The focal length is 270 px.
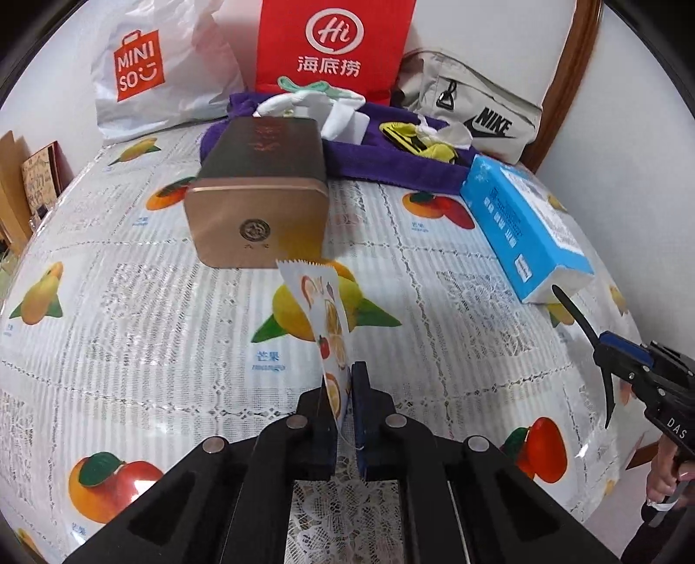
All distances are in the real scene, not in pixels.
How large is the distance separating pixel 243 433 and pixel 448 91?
0.546 metres

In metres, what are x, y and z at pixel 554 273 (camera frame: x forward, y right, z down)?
(0.161, 0.165, -0.022)

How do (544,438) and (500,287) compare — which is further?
(500,287)

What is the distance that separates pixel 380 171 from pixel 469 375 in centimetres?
20.1

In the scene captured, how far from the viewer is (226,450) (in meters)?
0.062

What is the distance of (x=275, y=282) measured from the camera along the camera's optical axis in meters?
0.165

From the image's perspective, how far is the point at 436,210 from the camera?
0.814 feet

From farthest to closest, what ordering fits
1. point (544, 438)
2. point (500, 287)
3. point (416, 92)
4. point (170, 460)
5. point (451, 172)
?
point (416, 92) → point (451, 172) → point (500, 287) → point (544, 438) → point (170, 460)

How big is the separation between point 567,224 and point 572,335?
30.9 centimetres

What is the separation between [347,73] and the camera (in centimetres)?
30.6

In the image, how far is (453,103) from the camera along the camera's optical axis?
349mm

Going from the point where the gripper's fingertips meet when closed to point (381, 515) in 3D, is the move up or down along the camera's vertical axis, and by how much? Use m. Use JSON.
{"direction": "down", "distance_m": 0.071}

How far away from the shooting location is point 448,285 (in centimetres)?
19.2

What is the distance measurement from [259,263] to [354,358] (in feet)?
0.277

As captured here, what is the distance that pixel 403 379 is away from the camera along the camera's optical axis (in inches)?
5.68

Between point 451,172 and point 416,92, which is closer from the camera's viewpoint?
point 451,172

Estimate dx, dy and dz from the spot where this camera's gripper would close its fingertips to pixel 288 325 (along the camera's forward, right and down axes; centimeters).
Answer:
(1.9, -3.1, -2.1)

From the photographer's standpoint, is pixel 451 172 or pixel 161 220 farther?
pixel 451 172

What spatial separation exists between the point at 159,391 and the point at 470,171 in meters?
0.338

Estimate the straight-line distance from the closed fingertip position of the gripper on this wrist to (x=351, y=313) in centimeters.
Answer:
4.3

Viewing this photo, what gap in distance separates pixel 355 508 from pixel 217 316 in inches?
5.09

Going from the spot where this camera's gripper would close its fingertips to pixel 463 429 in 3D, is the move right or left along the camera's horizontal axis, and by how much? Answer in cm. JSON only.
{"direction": "right", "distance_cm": 7.0}

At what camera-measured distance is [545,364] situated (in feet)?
0.549

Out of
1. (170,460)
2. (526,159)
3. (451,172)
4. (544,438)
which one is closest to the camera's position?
(170,460)

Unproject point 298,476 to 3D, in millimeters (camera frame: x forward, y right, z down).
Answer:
(63, -13, 49)

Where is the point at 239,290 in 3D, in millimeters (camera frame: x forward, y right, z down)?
(157, -64, -7)

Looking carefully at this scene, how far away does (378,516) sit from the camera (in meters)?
0.100
